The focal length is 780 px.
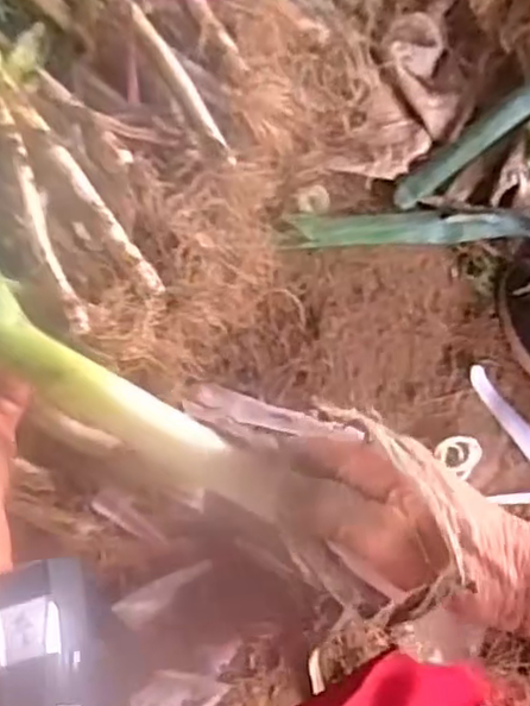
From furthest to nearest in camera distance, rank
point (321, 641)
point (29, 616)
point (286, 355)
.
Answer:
point (286, 355), point (321, 641), point (29, 616)

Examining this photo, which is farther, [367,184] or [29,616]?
[367,184]

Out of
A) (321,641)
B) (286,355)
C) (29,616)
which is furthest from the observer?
(286,355)

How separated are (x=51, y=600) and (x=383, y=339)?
2.026 feet

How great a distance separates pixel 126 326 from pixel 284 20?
1.293 feet

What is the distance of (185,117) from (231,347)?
228 mm

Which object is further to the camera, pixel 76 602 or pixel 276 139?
pixel 276 139

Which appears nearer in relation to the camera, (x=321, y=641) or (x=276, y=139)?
(x=321, y=641)

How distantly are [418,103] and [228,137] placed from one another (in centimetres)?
21.5

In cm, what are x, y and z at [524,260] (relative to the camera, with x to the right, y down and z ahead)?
(28.1, -9.5, 86.6)

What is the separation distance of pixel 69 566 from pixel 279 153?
650 mm

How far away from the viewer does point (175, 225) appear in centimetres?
77.4

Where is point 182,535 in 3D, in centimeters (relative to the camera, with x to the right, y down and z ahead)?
(-8.0, 17.7, 73.5)

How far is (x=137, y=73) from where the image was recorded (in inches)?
32.83

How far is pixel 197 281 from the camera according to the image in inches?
29.13

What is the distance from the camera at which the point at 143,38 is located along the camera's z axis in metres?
0.83

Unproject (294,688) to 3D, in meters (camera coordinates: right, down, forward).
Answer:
(0.029, 0.333, 0.728)

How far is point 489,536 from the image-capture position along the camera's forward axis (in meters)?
0.32

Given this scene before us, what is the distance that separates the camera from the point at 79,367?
363 mm

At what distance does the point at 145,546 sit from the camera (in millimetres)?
721

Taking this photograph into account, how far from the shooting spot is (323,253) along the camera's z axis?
34.63 inches

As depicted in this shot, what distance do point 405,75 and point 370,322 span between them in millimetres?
274

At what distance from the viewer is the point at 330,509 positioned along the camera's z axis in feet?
1.07
